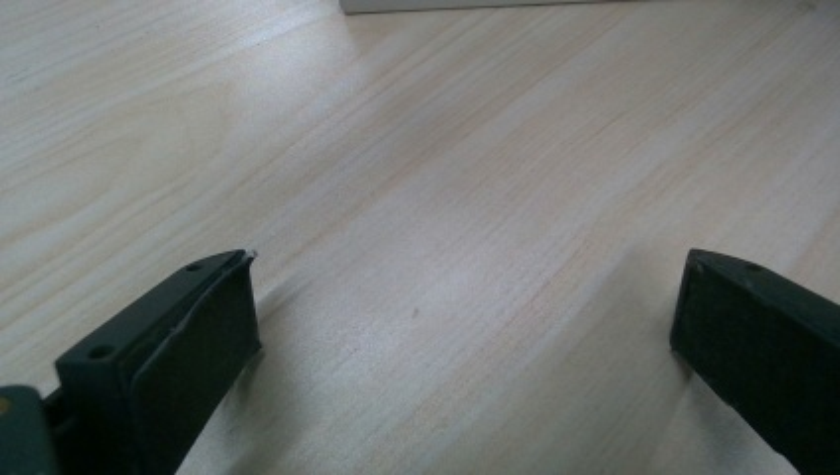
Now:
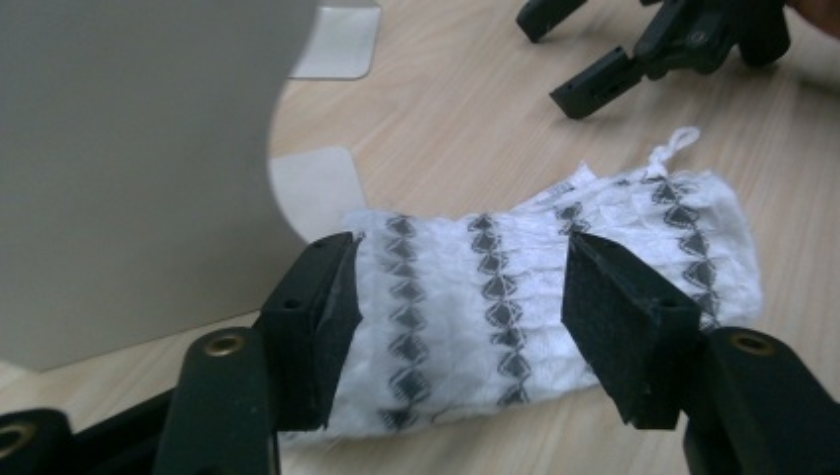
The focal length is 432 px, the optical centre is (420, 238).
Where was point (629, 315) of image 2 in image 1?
on the gripper
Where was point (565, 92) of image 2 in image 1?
out of view
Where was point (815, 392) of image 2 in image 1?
on the gripper
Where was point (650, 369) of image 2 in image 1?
on the gripper
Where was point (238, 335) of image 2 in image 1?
on the gripper
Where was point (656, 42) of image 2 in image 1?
out of view
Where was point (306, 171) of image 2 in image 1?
out of view
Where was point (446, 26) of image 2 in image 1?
out of view
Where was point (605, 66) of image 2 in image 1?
out of view
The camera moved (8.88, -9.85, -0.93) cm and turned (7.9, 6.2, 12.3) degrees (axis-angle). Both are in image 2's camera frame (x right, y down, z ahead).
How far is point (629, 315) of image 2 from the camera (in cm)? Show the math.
In image 1: it moves with the camera, so can't triangulate
Estimated depth ≈ 7.3 cm
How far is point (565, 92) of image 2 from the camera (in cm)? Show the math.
In image 1: out of view, so can't triangulate
Estimated depth ≈ 22.0 cm
